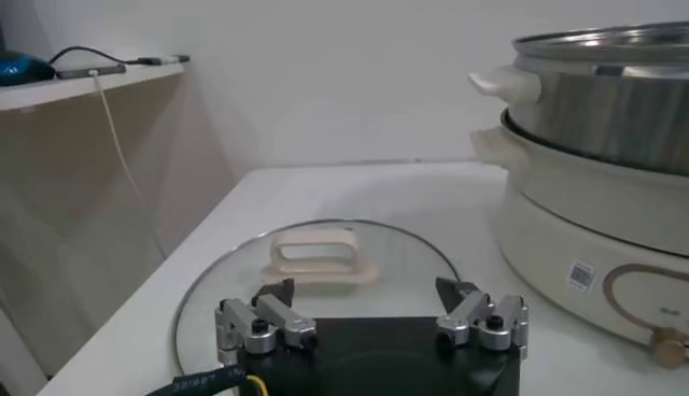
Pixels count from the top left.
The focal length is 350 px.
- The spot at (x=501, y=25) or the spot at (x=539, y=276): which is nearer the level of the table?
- the spot at (x=539, y=276)
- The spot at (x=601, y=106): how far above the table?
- 7.2 inches
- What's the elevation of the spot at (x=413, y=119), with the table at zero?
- 3.2 inches
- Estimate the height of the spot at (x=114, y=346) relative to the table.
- 0.0 inches
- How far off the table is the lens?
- 9.5 inches
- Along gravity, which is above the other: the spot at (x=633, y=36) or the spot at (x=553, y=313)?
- the spot at (x=633, y=36)
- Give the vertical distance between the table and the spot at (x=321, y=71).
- 6.9 inches
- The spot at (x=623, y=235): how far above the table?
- 3.7 inches
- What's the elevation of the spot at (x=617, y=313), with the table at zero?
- 1.2 inches
